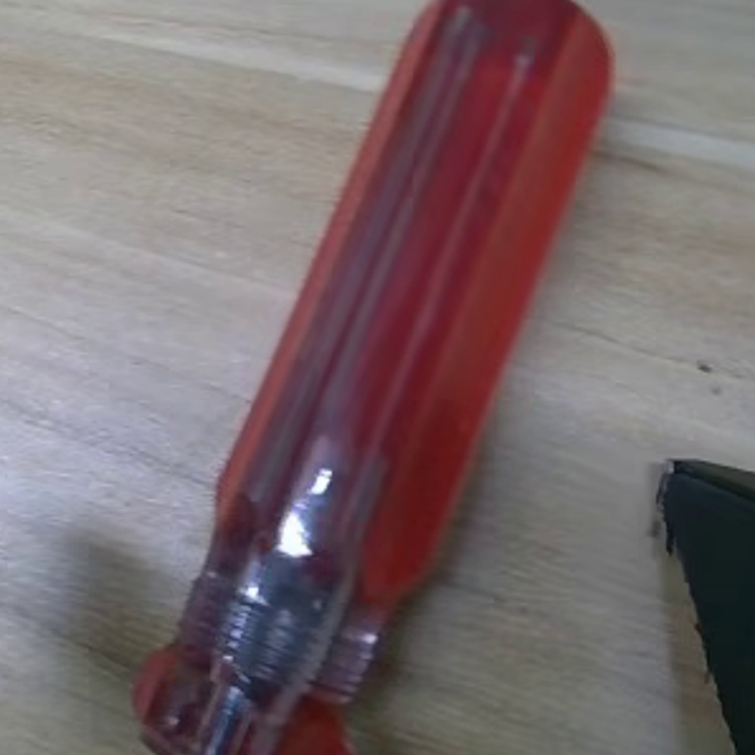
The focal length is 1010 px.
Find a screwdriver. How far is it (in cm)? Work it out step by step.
Position in the image: (416, 353)
Edge pixels: (229, 458), (438, 543)
Size in the image = sqrt((438 - 229)^2 + (543 - 458)^2) = 226 px
Actual size ≈ 2.3 cm
Depth = focal length * actual size / size in the image = 1010 * 2.3 / 226 = 10.3 cm
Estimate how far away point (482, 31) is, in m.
0.104
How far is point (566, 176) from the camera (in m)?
0.105
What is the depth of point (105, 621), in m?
0.118
